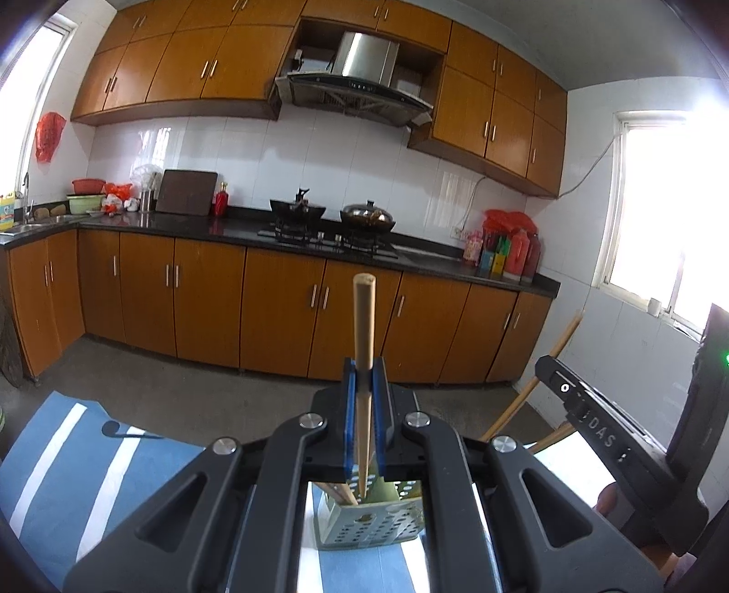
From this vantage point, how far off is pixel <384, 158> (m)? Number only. 1.70
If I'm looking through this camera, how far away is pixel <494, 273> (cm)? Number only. 175
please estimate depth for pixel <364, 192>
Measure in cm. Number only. 175
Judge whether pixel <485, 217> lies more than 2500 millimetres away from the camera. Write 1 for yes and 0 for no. 0
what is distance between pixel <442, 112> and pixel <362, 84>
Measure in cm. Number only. 50
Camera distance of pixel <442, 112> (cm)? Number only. 131
